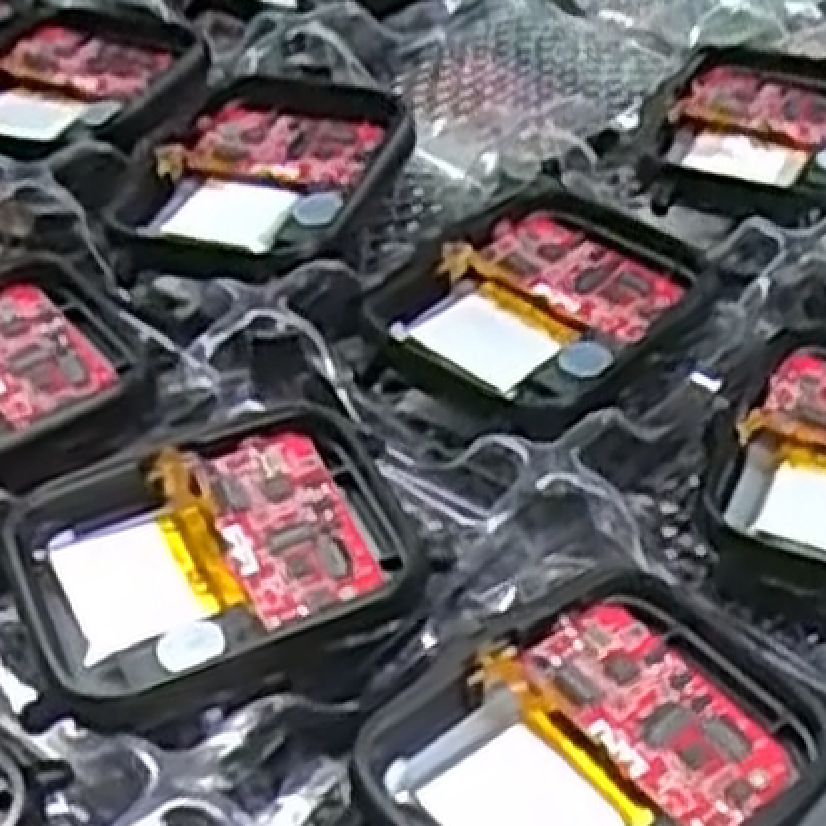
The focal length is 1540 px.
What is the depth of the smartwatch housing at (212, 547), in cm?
18.1
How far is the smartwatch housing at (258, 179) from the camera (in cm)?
23.5
